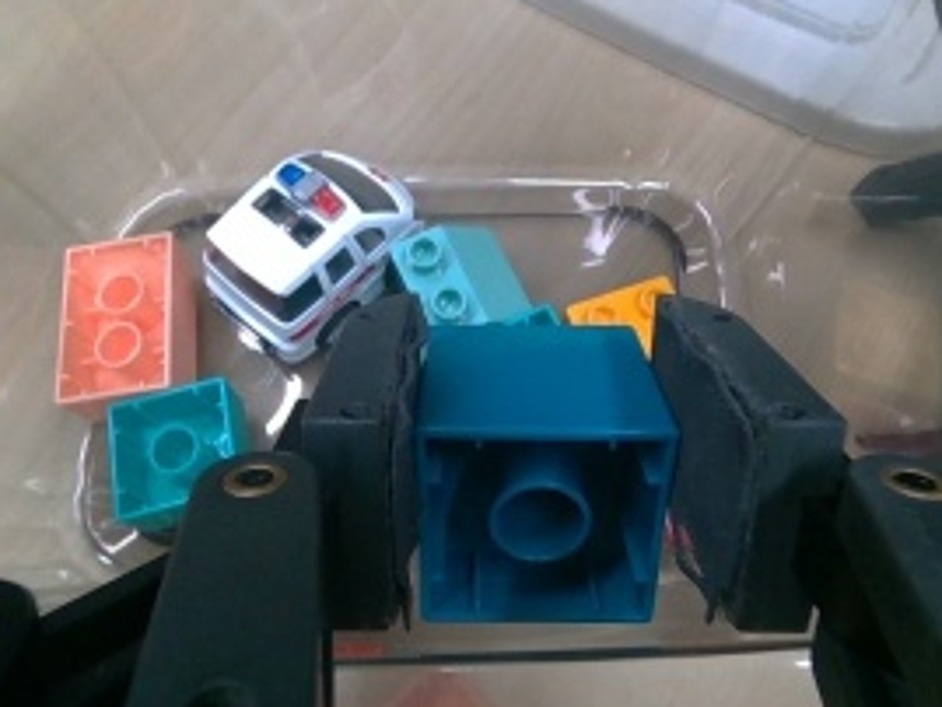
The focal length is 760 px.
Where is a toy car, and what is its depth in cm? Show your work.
Location: (306, 236)
Endpoints: (238, 316), (382, 172)
Apparent span = sqrt((382 - 238)**2 + (316 - 172)**2) = 204 px
Physical span ~ 5.9 cm
Depth = focal length * physical span / apparent span = 760 * 5.9 / 204 = 22.0 cm
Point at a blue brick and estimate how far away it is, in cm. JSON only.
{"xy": [548, 435], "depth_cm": 9.1}
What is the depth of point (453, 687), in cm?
20.3
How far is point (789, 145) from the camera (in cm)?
26.1
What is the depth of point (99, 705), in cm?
6.2
